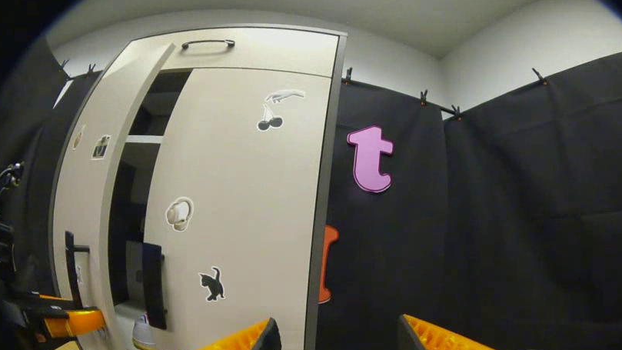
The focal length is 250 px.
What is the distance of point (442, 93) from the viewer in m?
1.82

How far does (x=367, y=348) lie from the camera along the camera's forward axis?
641 mm

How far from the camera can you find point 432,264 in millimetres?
758

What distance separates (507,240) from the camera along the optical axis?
0.57m

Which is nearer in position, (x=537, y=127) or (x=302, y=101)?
(x=302, y=101)

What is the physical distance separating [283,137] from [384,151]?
0.59 meters

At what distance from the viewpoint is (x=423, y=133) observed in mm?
935

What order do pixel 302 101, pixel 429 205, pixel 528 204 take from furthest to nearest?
pixel 429 205, pixel 528 204, pixel 302 101

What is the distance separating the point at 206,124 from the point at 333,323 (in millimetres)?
739

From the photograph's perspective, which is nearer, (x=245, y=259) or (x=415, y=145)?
(x=245, y=259)

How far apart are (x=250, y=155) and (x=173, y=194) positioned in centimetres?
12.4

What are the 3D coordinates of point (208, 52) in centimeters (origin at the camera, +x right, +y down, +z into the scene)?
(-19.7, -26.8, 38.4)

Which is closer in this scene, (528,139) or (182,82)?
(182,82)

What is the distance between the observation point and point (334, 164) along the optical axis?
2.676ft

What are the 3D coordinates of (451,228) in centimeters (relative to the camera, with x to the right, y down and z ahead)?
(54.9, 22.6, 82.4)

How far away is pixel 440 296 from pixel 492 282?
0.778 ft

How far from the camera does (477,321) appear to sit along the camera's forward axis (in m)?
0.53

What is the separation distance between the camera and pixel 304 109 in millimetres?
368

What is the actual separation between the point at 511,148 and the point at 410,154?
15.55 inches

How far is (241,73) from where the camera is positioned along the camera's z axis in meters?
0.37

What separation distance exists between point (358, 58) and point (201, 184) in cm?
183.2

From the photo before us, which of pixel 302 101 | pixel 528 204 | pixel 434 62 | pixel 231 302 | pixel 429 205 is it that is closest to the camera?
pixel 231 302

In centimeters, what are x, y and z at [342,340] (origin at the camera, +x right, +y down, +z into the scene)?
(9.3, 62.2, 64.2)
